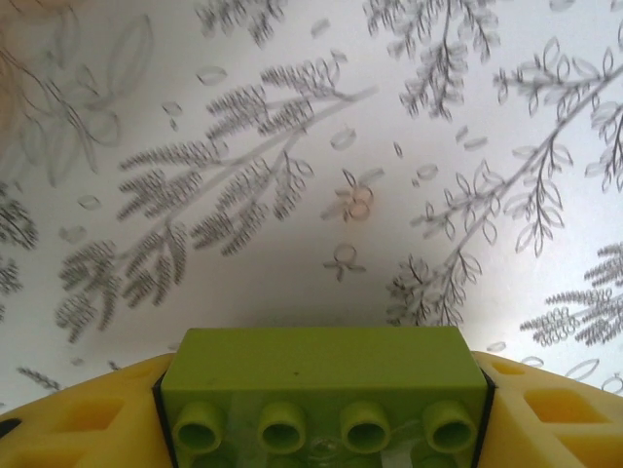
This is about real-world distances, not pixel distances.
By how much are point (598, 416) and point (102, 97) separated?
128mm

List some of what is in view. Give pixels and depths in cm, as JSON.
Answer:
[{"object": "lime brick", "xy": [326, 374], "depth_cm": 7.4}]

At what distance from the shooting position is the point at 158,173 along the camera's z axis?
0.101m

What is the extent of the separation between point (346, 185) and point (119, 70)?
2.55 inches

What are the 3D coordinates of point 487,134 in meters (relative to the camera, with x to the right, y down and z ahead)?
(0.044, -0.026, 0.097)

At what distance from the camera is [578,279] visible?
0.105m

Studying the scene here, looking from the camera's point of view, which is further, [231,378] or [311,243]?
[311,243]

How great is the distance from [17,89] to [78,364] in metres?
0.078

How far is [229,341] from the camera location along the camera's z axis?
83mm

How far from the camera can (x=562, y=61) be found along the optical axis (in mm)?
93

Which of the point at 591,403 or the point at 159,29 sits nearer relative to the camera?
the point at 591,403

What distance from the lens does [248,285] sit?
0.107 metres

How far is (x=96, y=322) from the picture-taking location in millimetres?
110

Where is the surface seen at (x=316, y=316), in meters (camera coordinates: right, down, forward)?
(0.001, 0.023, 0.109)

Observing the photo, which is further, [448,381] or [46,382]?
[46,382]

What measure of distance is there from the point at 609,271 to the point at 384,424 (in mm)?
82

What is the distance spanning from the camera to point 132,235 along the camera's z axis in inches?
4.11

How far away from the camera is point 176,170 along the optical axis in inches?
3.95
